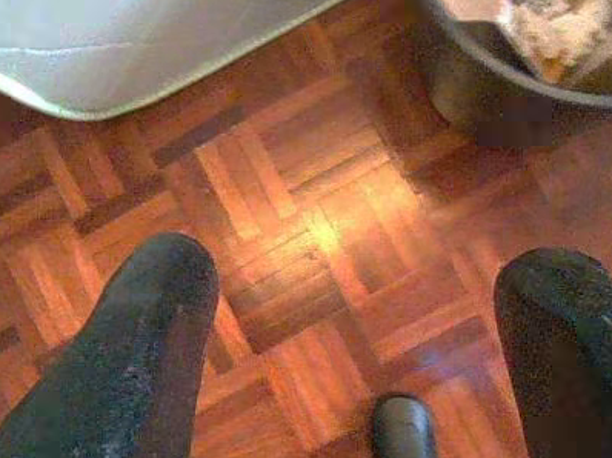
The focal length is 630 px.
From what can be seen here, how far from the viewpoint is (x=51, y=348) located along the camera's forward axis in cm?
75.0

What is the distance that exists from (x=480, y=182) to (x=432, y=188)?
0.174 feet

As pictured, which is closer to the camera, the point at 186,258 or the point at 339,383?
the point at 186,258

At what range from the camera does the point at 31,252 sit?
2.509 feet

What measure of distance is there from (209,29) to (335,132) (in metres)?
0.180

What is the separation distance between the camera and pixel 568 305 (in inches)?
3.17

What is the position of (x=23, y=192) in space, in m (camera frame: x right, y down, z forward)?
(-0.348, -0.044, 0.772)

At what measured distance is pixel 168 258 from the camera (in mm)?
90

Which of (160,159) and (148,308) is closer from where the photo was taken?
(148,308)

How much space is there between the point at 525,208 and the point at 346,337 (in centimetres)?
24.5

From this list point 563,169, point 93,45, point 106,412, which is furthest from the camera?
point 563,169

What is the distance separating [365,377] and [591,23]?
16.62 inches

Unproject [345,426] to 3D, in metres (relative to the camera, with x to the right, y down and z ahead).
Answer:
(0.043, 0.221, 0.689)

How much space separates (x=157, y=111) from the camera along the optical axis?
0.756m

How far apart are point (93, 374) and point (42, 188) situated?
770 mm

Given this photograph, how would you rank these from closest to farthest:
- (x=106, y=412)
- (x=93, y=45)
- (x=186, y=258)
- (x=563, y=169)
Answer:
(x=106, y=412)
(x=186, y=258)
(x=93, y=45)
(x=563, y=169)

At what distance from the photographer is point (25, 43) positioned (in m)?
0.544

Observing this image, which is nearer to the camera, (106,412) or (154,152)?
(106,412)

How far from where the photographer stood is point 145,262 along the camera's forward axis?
90 millimetres

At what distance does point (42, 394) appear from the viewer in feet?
0.211

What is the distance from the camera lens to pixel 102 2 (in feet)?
1.797

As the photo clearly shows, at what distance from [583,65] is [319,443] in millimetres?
473

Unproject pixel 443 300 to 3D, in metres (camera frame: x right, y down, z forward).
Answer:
(0.153, 0.080, 0.691)
